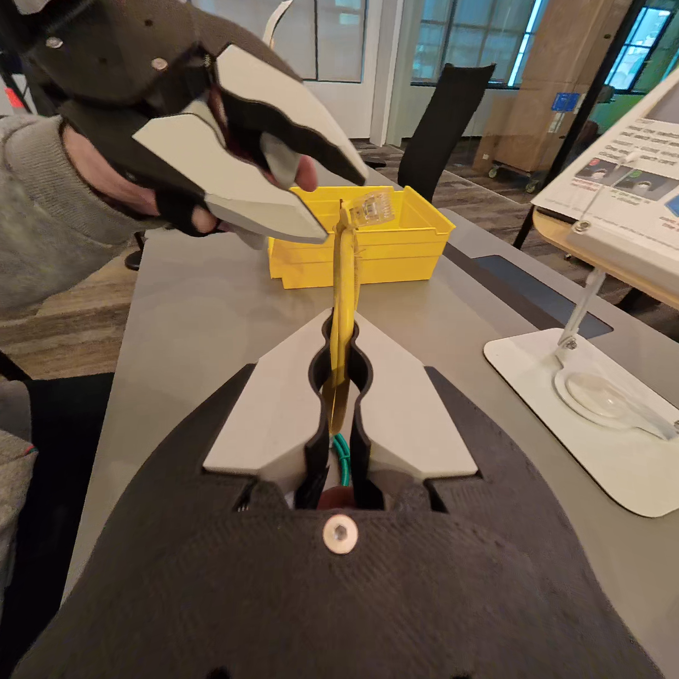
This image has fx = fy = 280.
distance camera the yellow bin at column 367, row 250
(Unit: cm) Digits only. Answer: 44.7
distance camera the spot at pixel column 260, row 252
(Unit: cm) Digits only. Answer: 56.9
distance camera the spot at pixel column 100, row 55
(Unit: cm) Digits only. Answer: 12.6
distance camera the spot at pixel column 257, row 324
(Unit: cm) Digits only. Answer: 41.3
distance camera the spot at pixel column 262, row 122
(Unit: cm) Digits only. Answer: 14.7
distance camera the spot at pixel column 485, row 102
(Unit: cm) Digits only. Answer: 461.3
